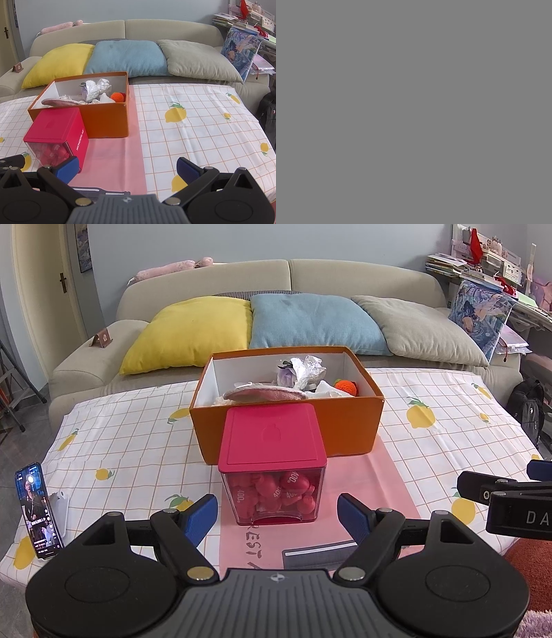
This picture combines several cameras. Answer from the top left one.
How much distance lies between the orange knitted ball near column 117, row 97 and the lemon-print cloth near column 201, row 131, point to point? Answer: 276 mm
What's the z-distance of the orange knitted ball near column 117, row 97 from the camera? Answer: 446 mm
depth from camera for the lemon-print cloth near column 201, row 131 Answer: 437 mm
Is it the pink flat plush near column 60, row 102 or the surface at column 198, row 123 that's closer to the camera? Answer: the pink flat plush near column 60, row 102
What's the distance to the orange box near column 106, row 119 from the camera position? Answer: 379 mm
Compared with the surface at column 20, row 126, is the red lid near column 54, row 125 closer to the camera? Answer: yes
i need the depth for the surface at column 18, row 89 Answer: 770 mm
